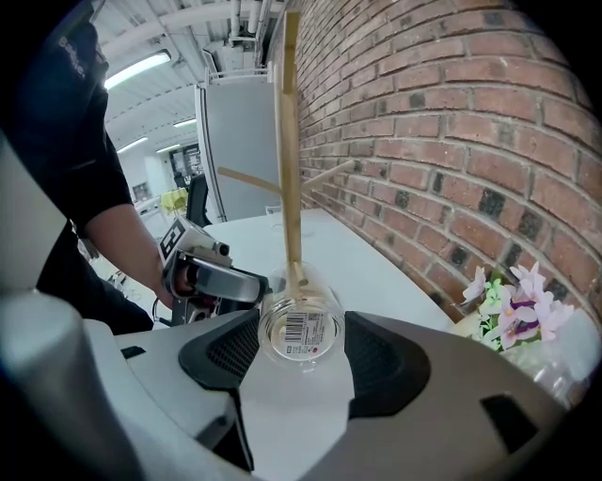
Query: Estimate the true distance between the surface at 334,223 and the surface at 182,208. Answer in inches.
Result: 146.4 inches
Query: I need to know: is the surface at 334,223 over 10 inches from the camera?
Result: yes
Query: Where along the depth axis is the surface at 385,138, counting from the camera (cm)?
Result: 29.2 centimeters
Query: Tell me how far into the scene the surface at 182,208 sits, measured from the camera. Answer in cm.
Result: 271.6 centimeters
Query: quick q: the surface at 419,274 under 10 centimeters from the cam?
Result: no
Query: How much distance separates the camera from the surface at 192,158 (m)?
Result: 3.684 meters
